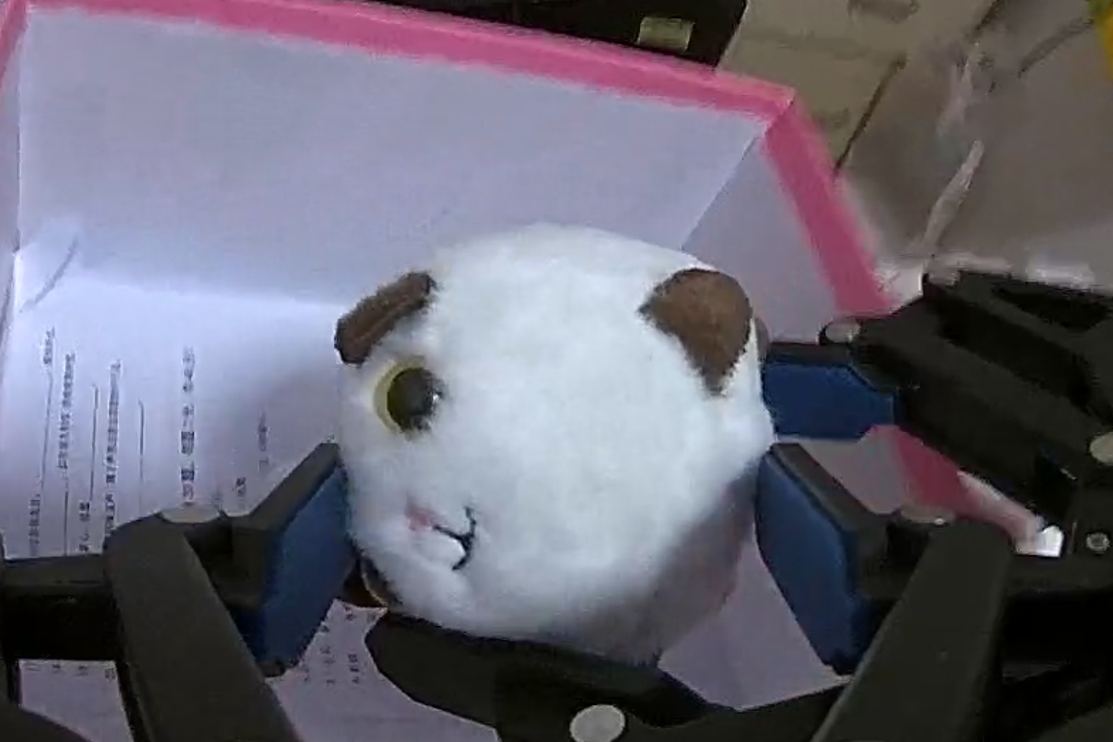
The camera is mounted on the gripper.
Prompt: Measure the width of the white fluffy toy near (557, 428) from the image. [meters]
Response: 0.06 meters.

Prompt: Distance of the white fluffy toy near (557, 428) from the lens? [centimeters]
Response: 14 centimeters.

